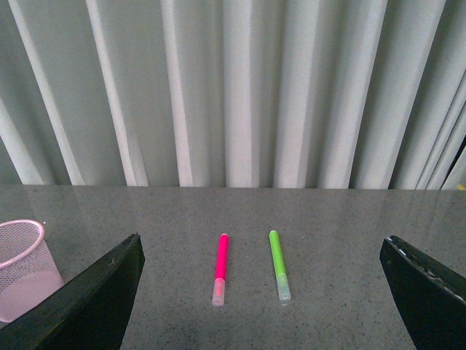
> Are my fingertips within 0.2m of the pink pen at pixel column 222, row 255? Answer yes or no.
no
